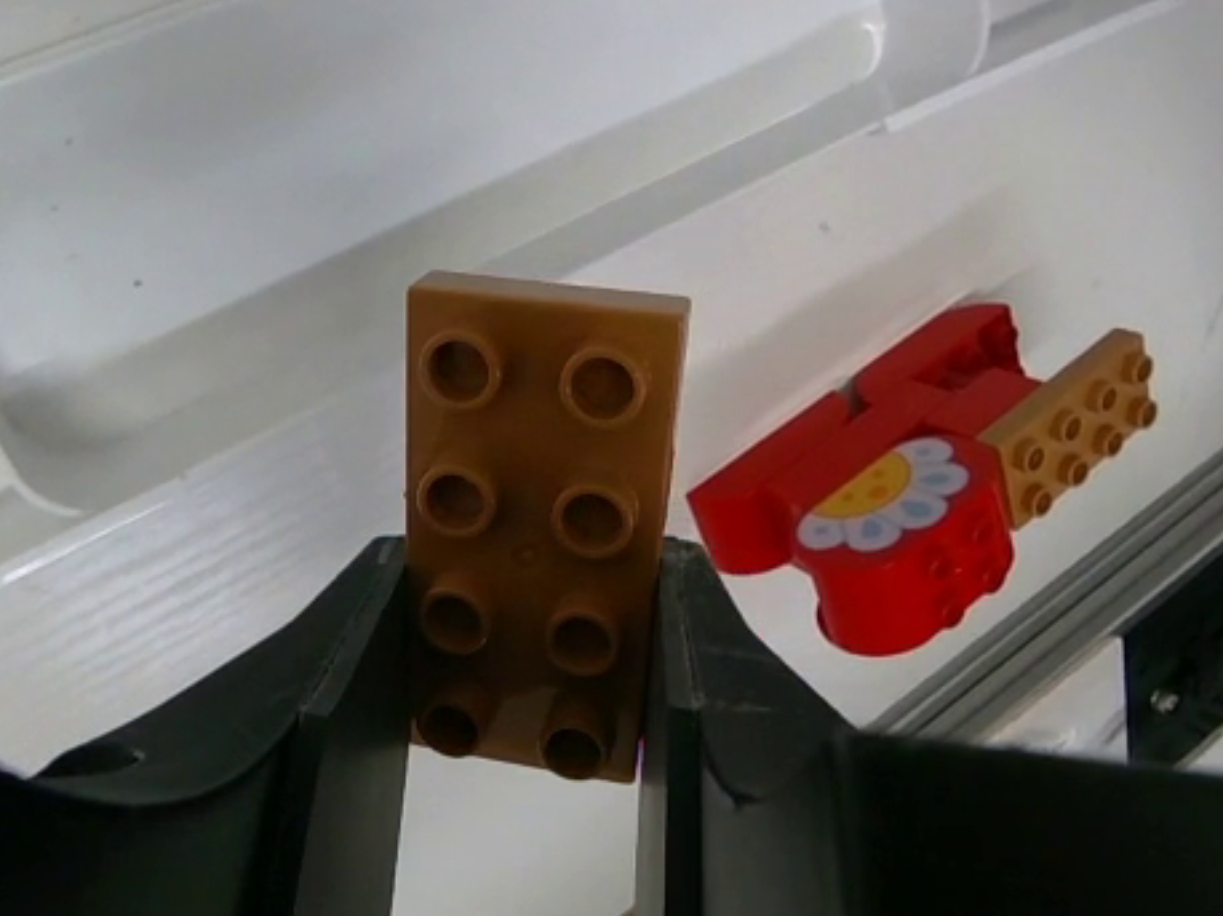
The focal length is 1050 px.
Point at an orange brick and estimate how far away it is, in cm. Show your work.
Position in the image: (540, 385)
Edges: (410, 514), (660, 540)
Size in the image = sqrt((660 - 410)^2 + (540 - 514)^2) = 251 px
True size ≈ 3.0 cm
Distance from the camera = focal length * true size / size in the image = 1050 * 3.0 / 251 = 12.5 cm
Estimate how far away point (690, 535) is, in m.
0.33
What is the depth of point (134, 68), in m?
0.22
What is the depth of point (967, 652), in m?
0.43
